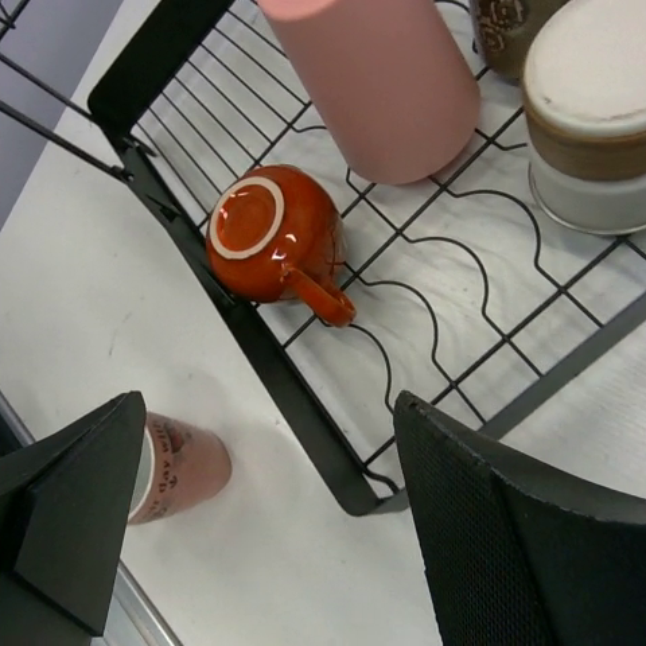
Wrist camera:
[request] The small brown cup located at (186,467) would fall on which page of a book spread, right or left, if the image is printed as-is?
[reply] Left
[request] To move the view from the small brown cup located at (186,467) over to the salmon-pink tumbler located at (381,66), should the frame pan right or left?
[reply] Right
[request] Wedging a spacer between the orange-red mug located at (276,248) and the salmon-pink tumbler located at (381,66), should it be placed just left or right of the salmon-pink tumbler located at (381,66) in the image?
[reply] Left
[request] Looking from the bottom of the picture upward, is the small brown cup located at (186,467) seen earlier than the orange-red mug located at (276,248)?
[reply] Yes
